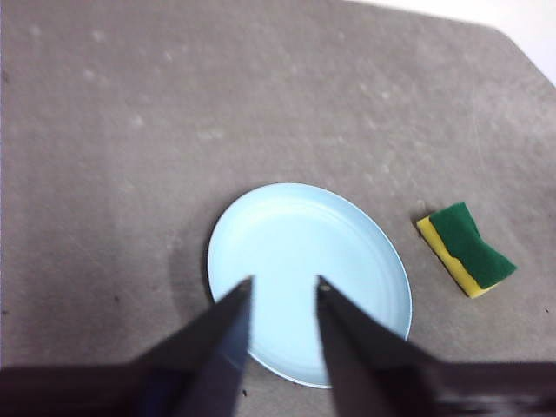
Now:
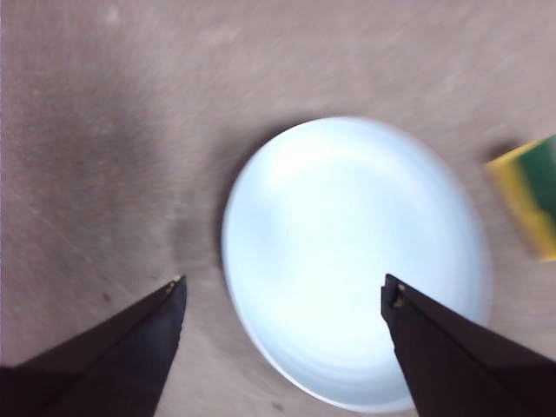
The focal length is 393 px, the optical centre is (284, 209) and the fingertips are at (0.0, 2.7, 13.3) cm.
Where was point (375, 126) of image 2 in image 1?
[326, 191]
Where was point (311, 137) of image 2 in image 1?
[275, 195]
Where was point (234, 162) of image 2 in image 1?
[217, 211]
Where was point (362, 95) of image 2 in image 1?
[317, 174]
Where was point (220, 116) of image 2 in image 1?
[209, 184]
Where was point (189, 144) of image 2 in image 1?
[186, 201]
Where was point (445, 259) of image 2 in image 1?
[380, 284]
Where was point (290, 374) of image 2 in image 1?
[261, 363]
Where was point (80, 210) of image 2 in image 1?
[104, 239]
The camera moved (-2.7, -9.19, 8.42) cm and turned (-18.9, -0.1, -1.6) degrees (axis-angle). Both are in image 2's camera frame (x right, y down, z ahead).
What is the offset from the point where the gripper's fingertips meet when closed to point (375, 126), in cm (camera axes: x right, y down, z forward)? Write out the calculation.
Same point in image 1: (326, 191)
Lens distortion: small
Corrected for the turn = (326, 191) rotated by (18.9, 0.1, 1.6) degrees = (332, 55)
Shift in y = 55 - 126 = -71 px
Pixels from centre = 55 - 209 = -154 px
Depth = (focal length * move down - pixels from centre * move ahead) / shift = (393 * (-9.19) - (-154) * 8.42) / (-71) = (-3611.67 - (-1296.68)) / (-71) = -2314.99 / (-71) = 32.6 cm
Right of the camera = (x - centre x) * depth / focal length = (375 - 284) * 32.6 / 393 = 7.5 cm
Down from the camera = (y - centre y) * depth / focal length = (126 - 209) * 32.6 / 393 = -6.9 cm
Offset = (right, down, depth) - fingertips = (7.5, -6.9, 32.6) - (0.0, 2.7, 13.3) = (7.5, -9.6, 19.3) cm
Between the fingers? no
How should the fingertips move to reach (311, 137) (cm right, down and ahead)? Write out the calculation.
Same point in image 1: (275, 195)
Lens distortion: small
Corrected for the turn = (275, 195) rotated by (18.9, 0.1, 1.6) degrees = (277, 58)
Shift in y = 58 - 137 = -79 px
Pixels from centre = 58 - 209 = -151 px
Depth = (focal length * move down - pixels from centre * move ahead) / shift = (393 * (-9.19) - (-151) * 8.42) / (-79) = (-3611.67 - (-1271.42)) / (-79) = -2340.25 / (-79) = 29.6 cm
Right of the camera = (x - centre x) * depth / focal length = (311 - 284) * 29.6 / 393 = 2.0 cm
Down from the camera = (y - centre y) * depth / focal length = (137 - 209) * 29.6 / 393 = -5.4 cm
Offset = (right, down, depth) - fingertips = (2.0, -5.4, 29.6) - (0.0, 2.7, 13.3) = (2.0, -8.1, 16.3) cm
Between the fingers? no
